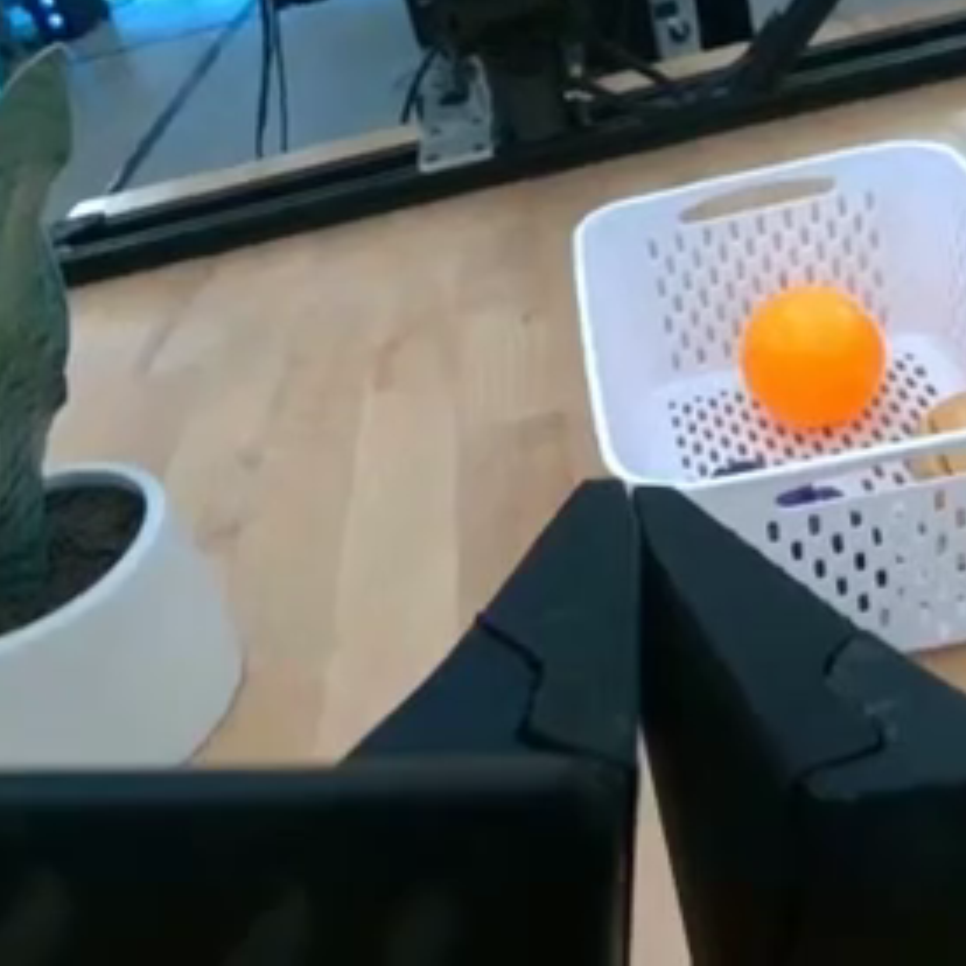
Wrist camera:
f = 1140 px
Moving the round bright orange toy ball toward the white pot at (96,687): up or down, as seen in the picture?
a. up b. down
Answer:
b.
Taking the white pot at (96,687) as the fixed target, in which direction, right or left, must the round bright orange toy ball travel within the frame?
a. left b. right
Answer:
a.
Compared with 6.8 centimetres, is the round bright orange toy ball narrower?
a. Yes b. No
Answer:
a.
